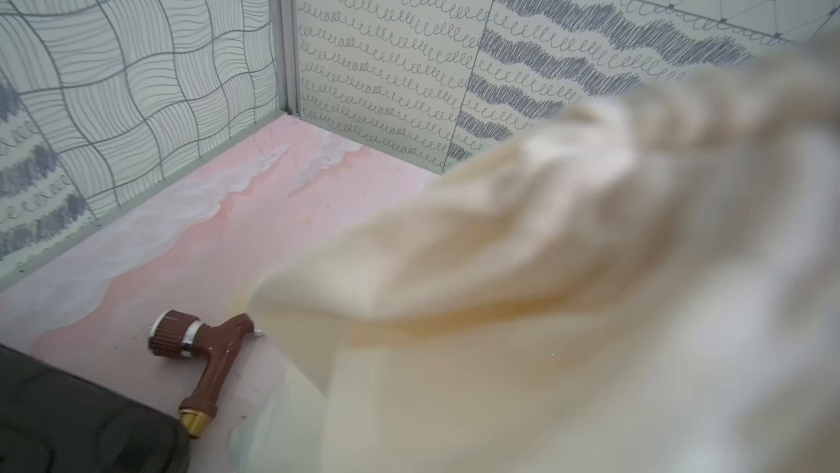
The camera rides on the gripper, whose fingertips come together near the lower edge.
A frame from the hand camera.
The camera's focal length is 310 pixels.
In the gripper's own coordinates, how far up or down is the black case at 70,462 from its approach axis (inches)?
Down: 2.9 in
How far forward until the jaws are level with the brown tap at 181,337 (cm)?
15.2 cm
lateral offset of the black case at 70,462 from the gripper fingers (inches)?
Left: 6.7 in
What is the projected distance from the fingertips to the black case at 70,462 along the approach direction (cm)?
4.3 cm
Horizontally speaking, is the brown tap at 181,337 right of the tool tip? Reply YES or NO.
NO
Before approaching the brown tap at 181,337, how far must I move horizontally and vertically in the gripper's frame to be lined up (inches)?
Left: 7.0 in, down: 3.1 in
